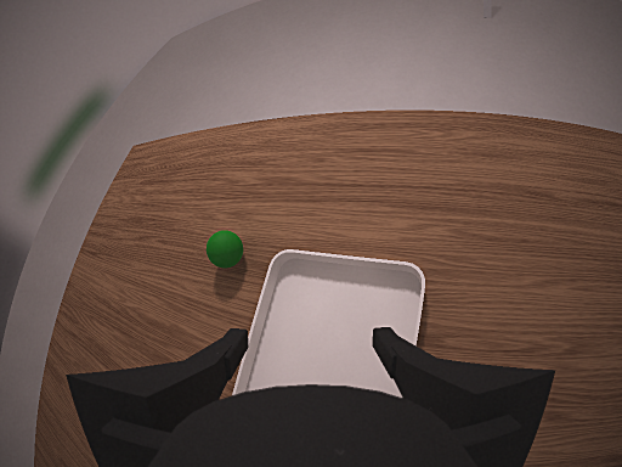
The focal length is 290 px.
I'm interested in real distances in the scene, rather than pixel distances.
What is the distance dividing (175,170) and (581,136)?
0.631 meters

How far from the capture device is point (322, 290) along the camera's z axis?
28.0 cm

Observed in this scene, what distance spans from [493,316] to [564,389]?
0.104 m

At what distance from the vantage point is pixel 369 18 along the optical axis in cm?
212.6

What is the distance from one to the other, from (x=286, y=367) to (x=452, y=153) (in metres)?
0.293

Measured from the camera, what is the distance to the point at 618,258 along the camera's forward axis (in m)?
0.180

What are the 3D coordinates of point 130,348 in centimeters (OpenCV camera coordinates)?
(-25.1, 16.0, 33.0)

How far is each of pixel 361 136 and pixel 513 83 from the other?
1.697 m

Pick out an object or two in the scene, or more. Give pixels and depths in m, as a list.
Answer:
- ball (224, 248): 0.299 m
- tray (329, 320): 0.264 m

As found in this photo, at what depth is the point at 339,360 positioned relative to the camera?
24.4cm

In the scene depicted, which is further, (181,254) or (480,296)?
(181,254)

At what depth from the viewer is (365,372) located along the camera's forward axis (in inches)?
9.12

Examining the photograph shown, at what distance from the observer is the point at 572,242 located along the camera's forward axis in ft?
0.690

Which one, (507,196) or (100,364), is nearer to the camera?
(507,196)

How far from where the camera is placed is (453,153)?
0.302 metres

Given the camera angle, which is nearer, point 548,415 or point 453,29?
point 548,415

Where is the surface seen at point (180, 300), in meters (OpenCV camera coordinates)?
(-0.165, 0.085, 0.336)

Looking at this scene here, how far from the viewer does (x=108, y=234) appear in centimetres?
46.7
